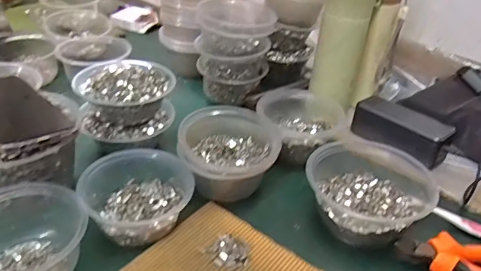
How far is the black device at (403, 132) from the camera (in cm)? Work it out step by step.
Edge pixels: (354, 111), (447, 152)
True span: about 14.3 cm
Span in pixels = sqrt((447 - 354)^2 + (152 - 111)^2) = 102 px
Focal length: about 420 px
Distance = focal length * true span / span in pixels = 420 * 14.3 / 102 = 58.9 cm
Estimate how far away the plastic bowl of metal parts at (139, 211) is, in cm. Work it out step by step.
Edge pixels: (75, 190), (194, 190)
True span: about 12.7 cm
Span in pixels = 194 - 75 = 119 px
Distance = focal length * true span / span in pixels = 420 * 12.7 / 119 = 44.8 cm
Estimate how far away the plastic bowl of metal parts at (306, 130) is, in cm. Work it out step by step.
Edge pixels: (280, 158), (341, 107)
True span: about 10.8 cm
Span in pixels = sqrt((341 - 280)^2 + (158 - 107)^2) = 80 px
Distance = focal length * true span / span in pixels = 420 * 10.8 / 80 = 56.7 cm
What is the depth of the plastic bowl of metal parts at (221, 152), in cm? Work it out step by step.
Edge pixels: (176, 148), (281, 148)
True span: about 12.4 cm
Span in pixels = 281 - 176 = 105 px
Distance = focal length * true span / span in pixels = 420 * 12.4 / 105 = 49.6 cm
